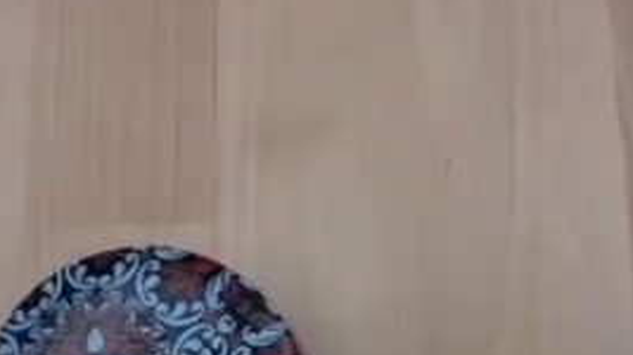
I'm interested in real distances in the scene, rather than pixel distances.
(1) How far is it from the spot at (534,211) over to the spot at (586,29)?
Solution: 4.8 centimetres.
(2) Compute the depth of the spot at (496,72) in camera coordinates.
Solution: 19.4 centimetres.
(3) Need depth of the spot at (586,29) from the camera.
Solution: 19.7 centimetres.
